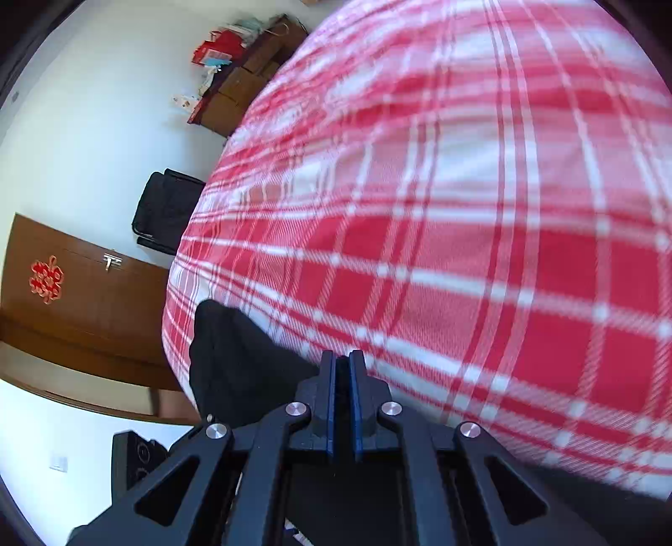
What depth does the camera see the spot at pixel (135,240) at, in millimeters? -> 1513 mm.
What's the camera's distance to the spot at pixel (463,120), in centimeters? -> 13.2 cm.
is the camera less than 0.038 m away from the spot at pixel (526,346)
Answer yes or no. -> No.
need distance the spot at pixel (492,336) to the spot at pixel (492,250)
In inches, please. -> 1.6 in.
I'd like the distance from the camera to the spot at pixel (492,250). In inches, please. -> 4.3 in.
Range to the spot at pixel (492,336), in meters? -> 0.099 m.
